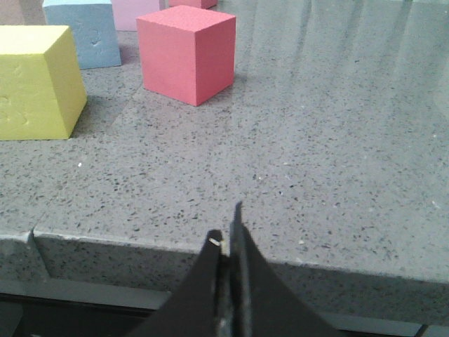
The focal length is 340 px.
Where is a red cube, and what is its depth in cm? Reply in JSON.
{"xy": [186, 53], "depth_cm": 27.0}
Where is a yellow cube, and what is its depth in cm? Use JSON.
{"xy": [35, 80], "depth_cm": 21.9}
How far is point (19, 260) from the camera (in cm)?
18.4
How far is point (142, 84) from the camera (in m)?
0.326
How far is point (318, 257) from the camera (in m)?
0.170
